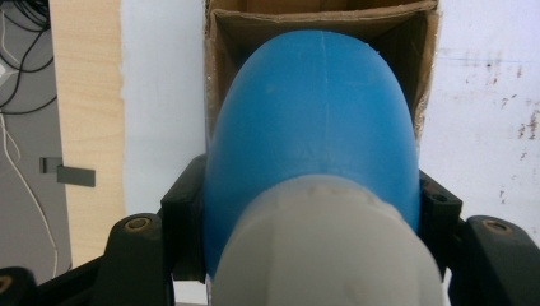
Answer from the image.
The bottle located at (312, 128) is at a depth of 6.7 centimetres.
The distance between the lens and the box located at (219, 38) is 12.7 centimetres.
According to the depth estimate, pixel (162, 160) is 30.8 centimetres from the camera.
